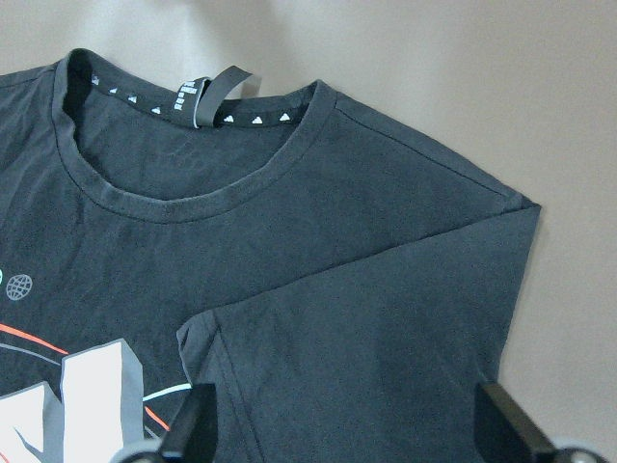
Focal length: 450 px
How far do you reckon point (487, 364) is from point (588, 40)? Give it in metres.
Answer:
approx. 0.216 m
How far from the camera would you say point (444, 384) is? Give it in metres.
Answer:
approx. 0.217 m
Distance between point (331, 308) and point (84, 378) please
Give it in metres.
Answer:
approx. 0.138 m
Need depth of point (487, 364) from the camera. Give it in metres.
Answer:
approx. 0.220 m
Give the depth of point (331, 308) relative to the camera. Give it in metres.
Answer:
approx. 0.237 m
Let me check the distance from point (589, 78) to point (550, 196). Give it in metres.
Answer:
approx. 0.085 m
